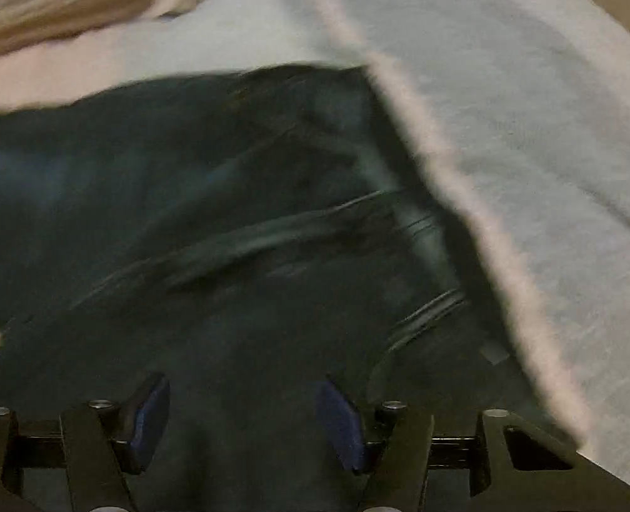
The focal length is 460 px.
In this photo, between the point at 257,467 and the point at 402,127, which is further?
the point at 402,127

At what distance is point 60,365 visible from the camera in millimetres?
249

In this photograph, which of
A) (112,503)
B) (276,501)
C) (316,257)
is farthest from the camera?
(316,257)

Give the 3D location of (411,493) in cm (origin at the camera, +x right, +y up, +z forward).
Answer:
(1.6, -3.6, 6.5)

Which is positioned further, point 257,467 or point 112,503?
point 257,467

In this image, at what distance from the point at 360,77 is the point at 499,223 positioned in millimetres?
206

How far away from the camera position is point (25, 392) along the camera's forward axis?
236mm

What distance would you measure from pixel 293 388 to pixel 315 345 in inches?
1.18

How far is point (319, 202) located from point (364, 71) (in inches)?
8.08

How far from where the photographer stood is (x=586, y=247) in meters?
0.365

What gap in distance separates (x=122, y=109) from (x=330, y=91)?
0.202m

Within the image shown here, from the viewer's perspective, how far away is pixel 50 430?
0.078 metres

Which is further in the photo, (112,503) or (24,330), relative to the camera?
(24,330)

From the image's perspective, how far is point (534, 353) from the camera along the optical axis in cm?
30.8

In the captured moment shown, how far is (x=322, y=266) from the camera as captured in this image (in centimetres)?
30.7

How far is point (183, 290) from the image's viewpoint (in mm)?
286

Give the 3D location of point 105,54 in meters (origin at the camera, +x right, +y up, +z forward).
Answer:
(-0.237, 0.241, 0.478)

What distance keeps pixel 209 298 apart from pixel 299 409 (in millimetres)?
89

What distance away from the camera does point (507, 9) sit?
60.6 cm

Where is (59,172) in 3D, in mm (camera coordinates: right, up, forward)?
(-218, 74, 361)

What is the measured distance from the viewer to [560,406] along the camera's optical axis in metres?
0.287

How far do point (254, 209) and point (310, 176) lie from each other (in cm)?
5.9

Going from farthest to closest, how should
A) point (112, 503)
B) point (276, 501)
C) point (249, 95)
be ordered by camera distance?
1. point (249, 95)
2. point (276, 501)
3. point (112, 503)
